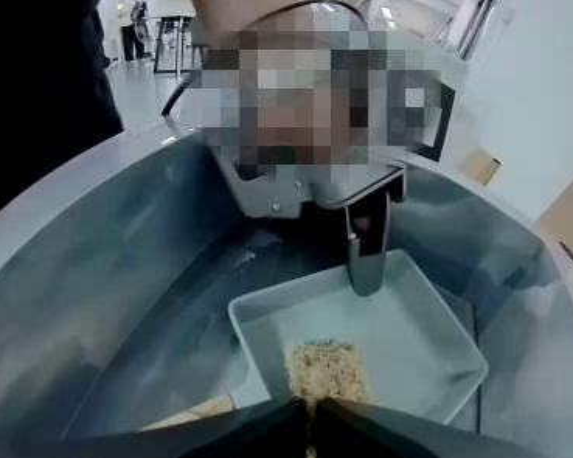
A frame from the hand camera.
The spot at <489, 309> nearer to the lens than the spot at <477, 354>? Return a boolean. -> False
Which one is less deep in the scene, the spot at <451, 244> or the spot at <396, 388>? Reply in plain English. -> The closer one is the spot at <396, 388>.
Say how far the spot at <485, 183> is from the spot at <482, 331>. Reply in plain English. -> My estimate is 692 mm.
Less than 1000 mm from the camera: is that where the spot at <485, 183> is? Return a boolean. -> True
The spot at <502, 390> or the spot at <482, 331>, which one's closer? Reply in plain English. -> It's the spot at <502, 390>.
